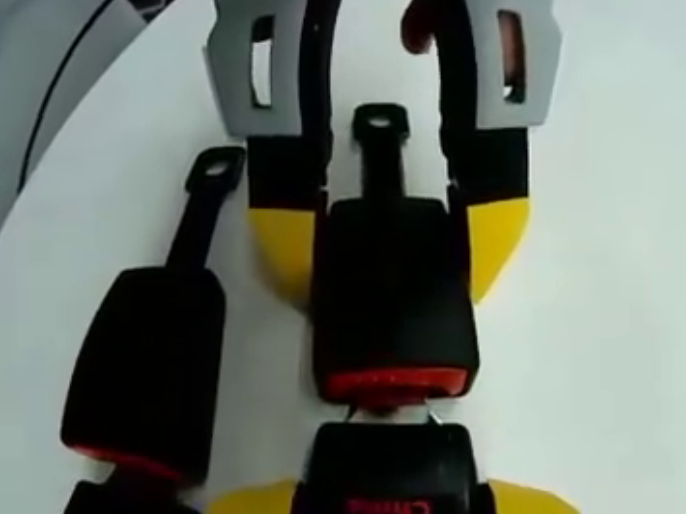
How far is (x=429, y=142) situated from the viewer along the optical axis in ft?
0.686

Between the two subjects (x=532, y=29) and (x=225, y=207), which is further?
(x=225, y=207)

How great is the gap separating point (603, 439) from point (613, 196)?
13.0 cm

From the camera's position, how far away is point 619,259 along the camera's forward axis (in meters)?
0.165

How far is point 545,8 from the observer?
91mm

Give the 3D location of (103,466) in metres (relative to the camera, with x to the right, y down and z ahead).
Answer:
(-0.101, 0.083, 0.132)

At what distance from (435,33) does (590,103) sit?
0.187m

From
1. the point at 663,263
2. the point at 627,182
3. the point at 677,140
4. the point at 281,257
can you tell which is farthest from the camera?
the point at 677,140

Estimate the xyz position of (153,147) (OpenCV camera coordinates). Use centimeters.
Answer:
(-11.6, -6.8, 22.7)

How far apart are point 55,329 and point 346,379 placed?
0.154 m

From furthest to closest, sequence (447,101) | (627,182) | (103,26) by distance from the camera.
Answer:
1. (103,26)
2. (627,182)
3. (447,101)

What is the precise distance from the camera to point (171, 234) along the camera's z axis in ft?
0.622

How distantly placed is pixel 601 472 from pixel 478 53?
15.2cm

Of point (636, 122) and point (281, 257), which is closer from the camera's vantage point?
point (281, 257)

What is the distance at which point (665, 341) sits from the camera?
141 mm

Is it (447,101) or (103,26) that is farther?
(103,26)

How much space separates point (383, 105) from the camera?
0.212 metres

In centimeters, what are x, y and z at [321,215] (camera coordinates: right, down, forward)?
(-0.7, -1.4, 14.0)

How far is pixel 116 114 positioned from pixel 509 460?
0.314m

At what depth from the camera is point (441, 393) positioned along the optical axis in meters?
0.127

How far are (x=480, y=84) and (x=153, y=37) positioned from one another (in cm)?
34.7

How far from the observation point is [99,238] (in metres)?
0.193

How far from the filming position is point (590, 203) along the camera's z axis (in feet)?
0.601
